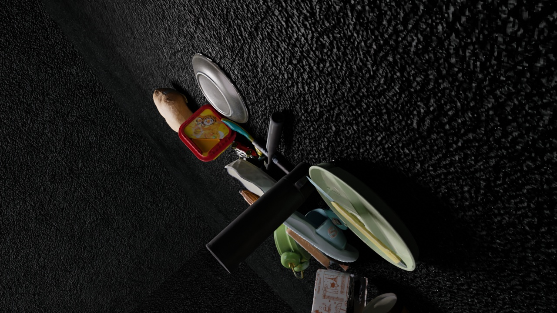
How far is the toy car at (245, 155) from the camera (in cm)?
97.5
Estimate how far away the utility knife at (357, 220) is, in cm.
63.7
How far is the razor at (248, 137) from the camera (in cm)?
91.0
